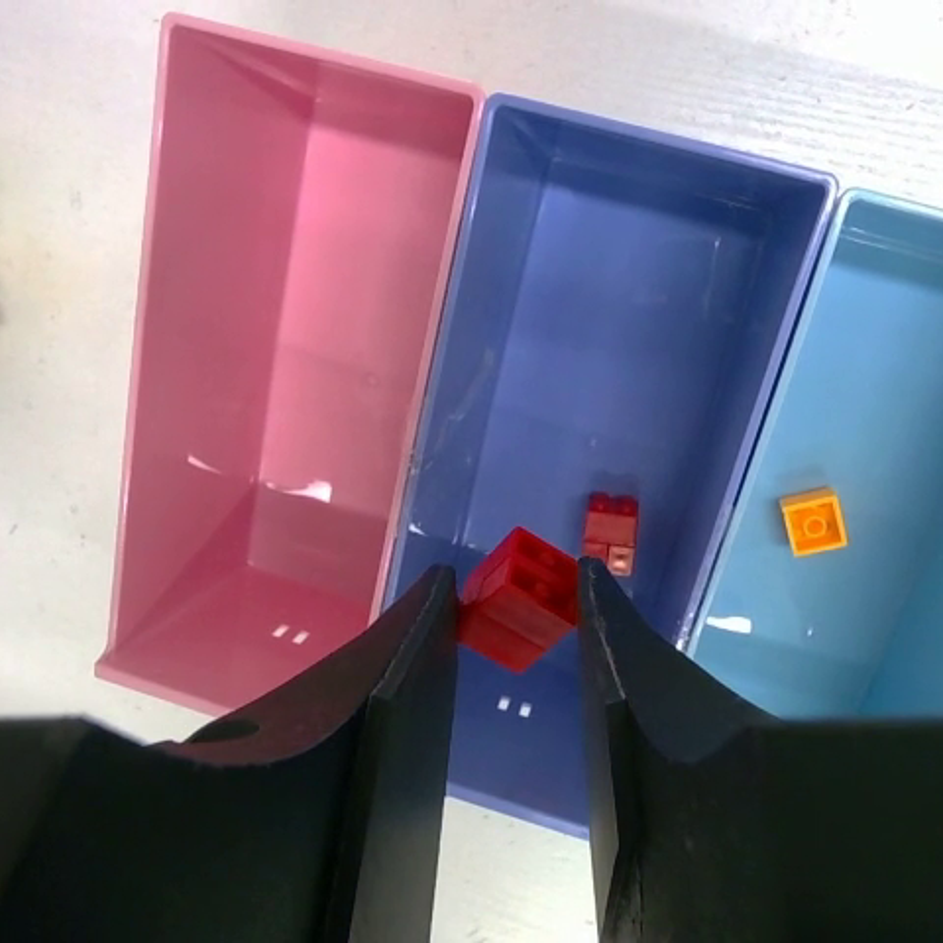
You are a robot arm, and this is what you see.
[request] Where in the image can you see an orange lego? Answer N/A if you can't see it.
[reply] <814, 523>
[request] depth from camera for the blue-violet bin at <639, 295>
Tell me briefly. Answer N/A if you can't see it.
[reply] 23.0 centimeters or so.
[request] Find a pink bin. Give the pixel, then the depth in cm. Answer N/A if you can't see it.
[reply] <287, 256>, 24.3 centimeters
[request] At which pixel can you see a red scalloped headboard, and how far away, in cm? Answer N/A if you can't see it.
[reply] N/A
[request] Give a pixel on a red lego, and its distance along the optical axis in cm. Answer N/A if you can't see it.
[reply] <519, 596>, 14.1 centimeters
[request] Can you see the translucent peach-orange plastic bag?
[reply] No.
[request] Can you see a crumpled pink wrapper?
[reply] No.
